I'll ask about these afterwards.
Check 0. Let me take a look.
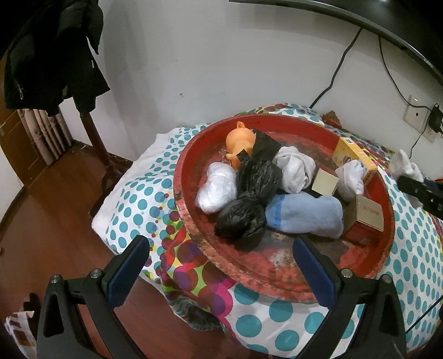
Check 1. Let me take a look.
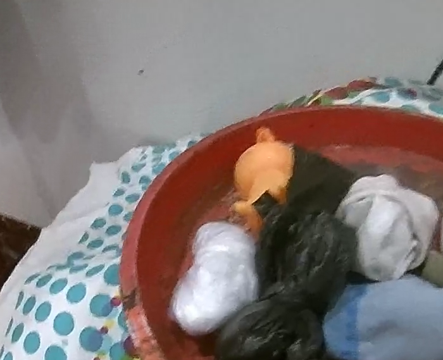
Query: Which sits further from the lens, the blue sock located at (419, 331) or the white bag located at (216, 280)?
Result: the white bag
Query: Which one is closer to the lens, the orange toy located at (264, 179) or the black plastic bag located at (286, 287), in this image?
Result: the black plastic bag
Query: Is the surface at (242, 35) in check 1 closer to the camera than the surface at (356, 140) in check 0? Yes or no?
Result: no
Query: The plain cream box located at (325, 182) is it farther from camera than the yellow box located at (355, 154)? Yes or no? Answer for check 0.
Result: no
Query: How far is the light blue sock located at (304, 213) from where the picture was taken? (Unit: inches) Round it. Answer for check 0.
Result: 6 inches
